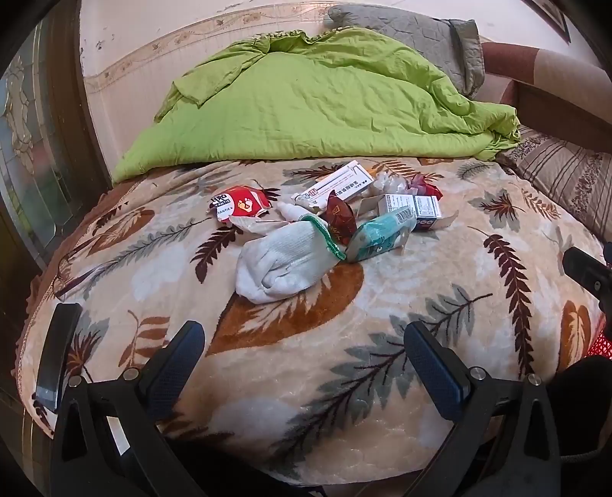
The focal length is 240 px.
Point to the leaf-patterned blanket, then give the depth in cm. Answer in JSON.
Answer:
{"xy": [439, 267], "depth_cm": 23.6}

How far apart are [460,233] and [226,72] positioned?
0.698m

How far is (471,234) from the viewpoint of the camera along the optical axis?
0.278 m

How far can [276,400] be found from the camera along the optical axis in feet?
0.494

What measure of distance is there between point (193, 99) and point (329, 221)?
0.578 meters

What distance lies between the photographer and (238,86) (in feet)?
1.685

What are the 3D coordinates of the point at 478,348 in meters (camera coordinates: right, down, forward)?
(0.155, 0.084, 0.156)

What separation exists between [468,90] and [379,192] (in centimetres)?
89.3

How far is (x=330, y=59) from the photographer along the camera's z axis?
1.955 ft

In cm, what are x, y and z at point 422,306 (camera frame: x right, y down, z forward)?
(11.0, 4.9, 19.9)

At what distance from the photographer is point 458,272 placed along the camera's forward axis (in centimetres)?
22.5

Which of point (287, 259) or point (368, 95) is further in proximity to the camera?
point (368, 95)

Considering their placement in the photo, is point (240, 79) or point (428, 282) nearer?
point (428, 282)

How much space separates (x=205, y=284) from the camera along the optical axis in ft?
0.762

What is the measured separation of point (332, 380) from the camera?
0.159 m

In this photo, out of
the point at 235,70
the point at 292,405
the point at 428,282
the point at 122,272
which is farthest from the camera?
the point at 235,70

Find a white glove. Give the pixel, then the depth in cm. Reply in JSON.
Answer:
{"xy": [283, 263], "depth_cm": 19.7}

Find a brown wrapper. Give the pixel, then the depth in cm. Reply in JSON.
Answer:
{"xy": [339, 218], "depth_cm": 27.0}

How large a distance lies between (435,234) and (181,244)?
354 millimetres

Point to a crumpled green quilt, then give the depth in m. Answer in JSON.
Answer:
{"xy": [317, 103], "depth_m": 0.535}

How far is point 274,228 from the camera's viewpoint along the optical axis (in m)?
0.256

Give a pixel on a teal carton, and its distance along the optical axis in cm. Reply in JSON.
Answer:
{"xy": [382, 233], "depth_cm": 22.1}

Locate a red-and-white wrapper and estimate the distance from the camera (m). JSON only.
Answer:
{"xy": [239, 202], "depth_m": 0.325}
